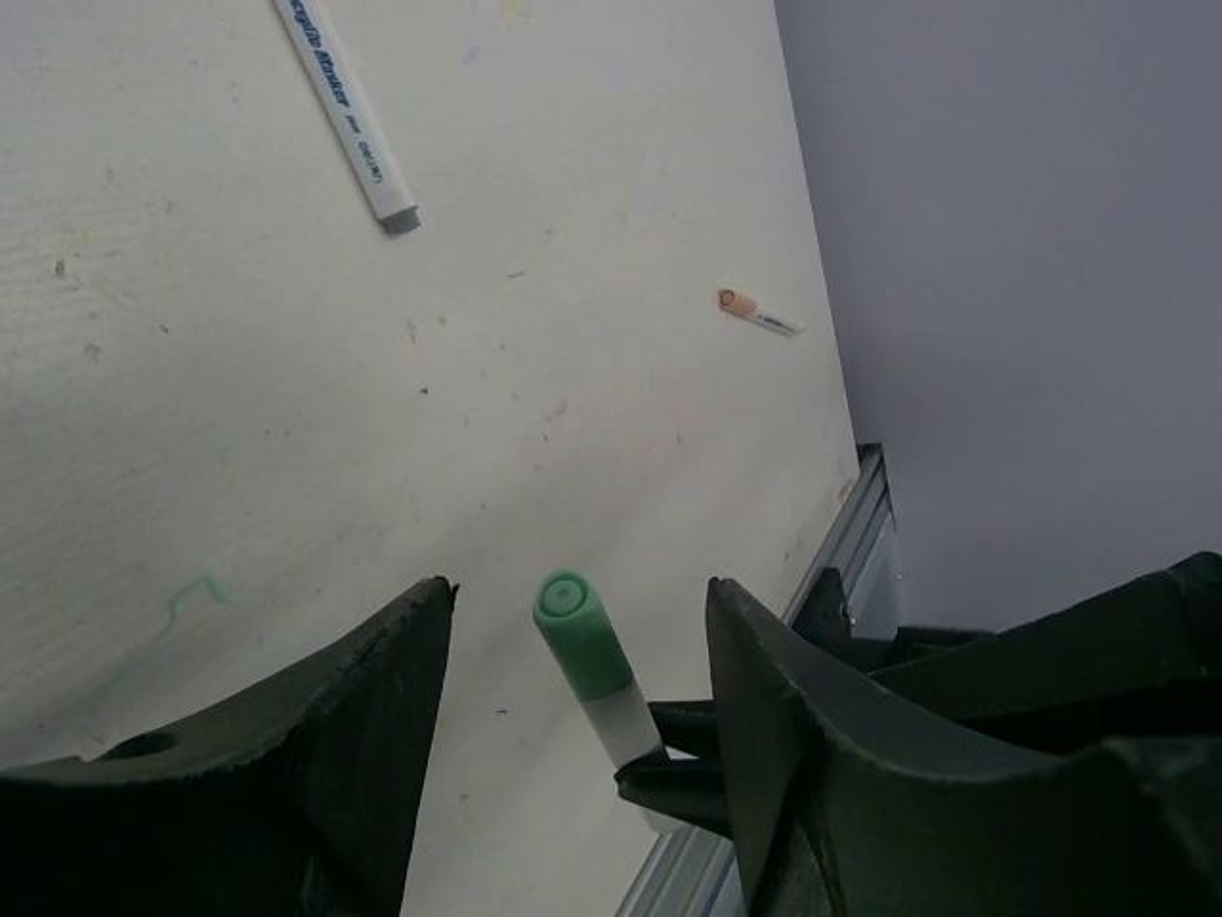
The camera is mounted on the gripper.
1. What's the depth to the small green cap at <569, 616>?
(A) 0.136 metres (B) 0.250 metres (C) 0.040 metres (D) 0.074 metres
A
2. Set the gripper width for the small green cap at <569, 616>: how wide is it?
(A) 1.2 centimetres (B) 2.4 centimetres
A
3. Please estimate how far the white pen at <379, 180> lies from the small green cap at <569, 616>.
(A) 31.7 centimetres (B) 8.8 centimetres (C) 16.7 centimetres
C
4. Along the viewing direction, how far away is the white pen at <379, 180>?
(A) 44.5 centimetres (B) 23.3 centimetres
B
